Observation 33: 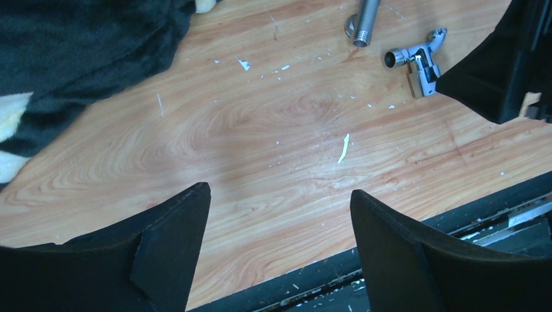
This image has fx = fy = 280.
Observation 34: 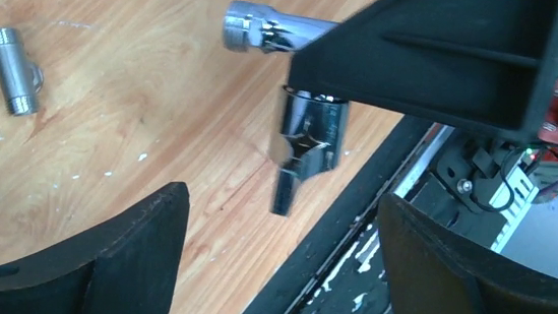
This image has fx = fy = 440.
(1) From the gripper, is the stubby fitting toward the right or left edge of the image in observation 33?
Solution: right
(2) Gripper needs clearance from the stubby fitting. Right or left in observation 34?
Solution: right
